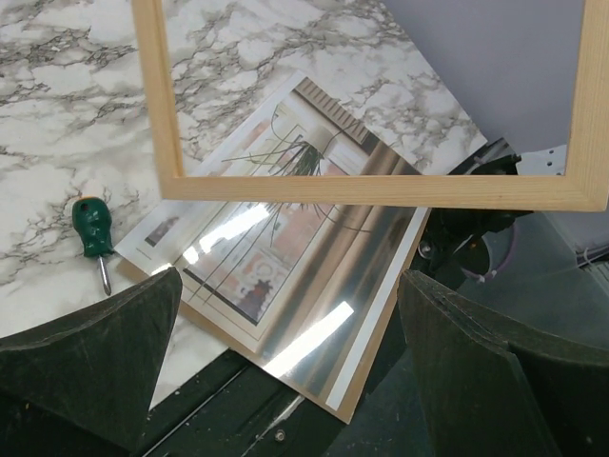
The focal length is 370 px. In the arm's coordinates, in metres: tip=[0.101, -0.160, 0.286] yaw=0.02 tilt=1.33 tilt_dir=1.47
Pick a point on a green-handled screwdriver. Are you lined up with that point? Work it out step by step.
Green-handled screwdriver: at (91, 219)
Where the gripper would land if lowered straight down: (183, 354)
Gap right in the picture ≈ -0.105 m
Gap up in the picture ≈ 0.115 m
Picture right, in the arm's axes = (cos(yaw), sin(yaw)) = (cos(0.02), sin(0.02)) = (1.000, 0.020)
Picture up, in the arm's axes = (-sin(yaw), cos(yaw)) = (-0.020, 1.000)
Move = gap right × picture right + gap up × picture up = -0.105 × (1.000, 0.020) + 0.115 × (-0.020, 1.000) = (-0.107, 0.113) m
New position = tip + move = (0.101, -0.160) + (-0.107, 0.113) = (-0.006, -0.047) m
Length of the move = √((-0.107)² + 0.113²) = 0.156 m
Lined up (within 0.02 m)? 0.156 ≥ 0.02, so no
